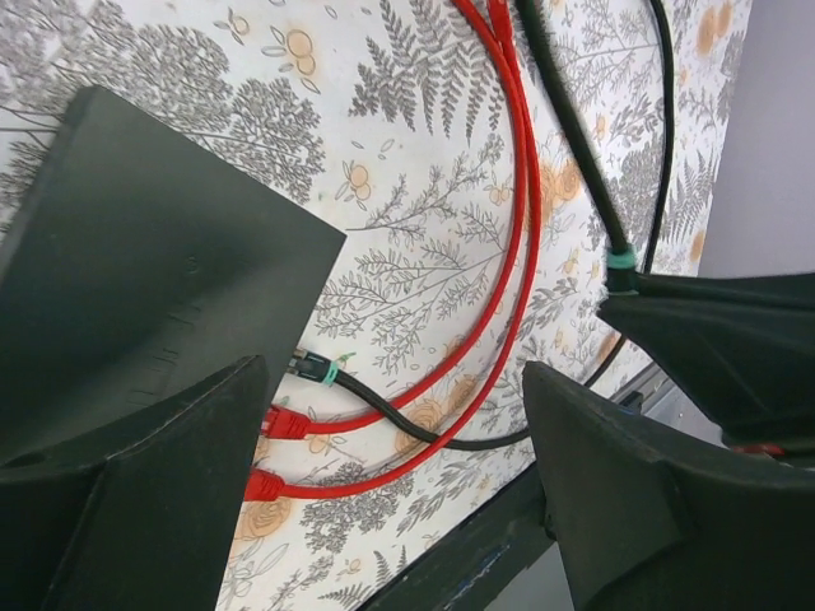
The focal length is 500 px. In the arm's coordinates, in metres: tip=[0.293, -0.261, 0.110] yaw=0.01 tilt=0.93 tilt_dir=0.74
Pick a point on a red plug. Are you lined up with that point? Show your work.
Red plug: pixel (284, 423)
Where the gripper would land if it went straight down: (277, 319)
Error right in the picture ≈ 0.005 m
Error up in the picture ≈ -0.052 m
Picture right, in the arm's axes = (cos(yaw), sin(yaw)) = (cos(0.01), sin(0.01)) = (1.000, 0.010)
Picture up, in the arm's axes = (-sin(yaw), cos(yaw)) = (-0.010, 1.000)
Move = error right · picture right + error up · picture up = 0.005 · (1.000, 0.010) + (-0.052) · (-0.010, 1.000) = (0.006, -0.052) m
Goal = tip + move = (0.293, -0.261) + (0.006, -0.052) = (0.299, -0.313) m
Length of the move = √(0.006² + (-0.052)²) = 0.052 m
Lined up (within 0.02 m)? 0.052 ≥ 0.02, so no
